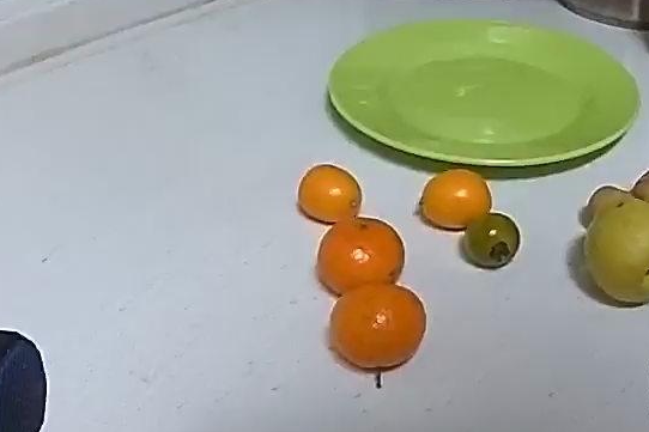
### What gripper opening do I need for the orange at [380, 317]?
It measures about 4.1 centimetres.

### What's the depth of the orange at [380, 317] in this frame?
About 30.3 centimetres.

